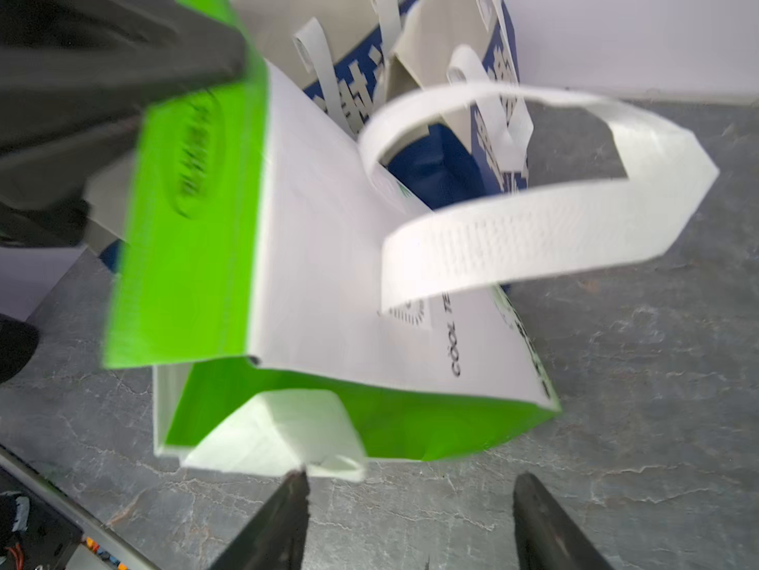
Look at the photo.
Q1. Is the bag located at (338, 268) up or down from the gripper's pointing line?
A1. up

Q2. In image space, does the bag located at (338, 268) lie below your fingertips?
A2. no

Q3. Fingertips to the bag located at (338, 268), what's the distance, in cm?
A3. 6.6 centimeters

